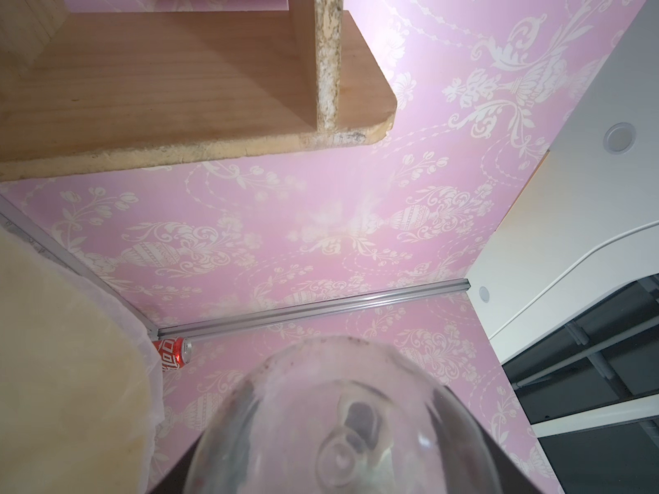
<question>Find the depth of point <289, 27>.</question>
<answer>273 mm.</answer>
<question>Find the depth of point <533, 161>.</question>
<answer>573 mm.</answer>
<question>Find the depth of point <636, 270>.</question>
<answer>1327 mm.</answer>
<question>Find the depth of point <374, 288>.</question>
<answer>877 mm.</answer>
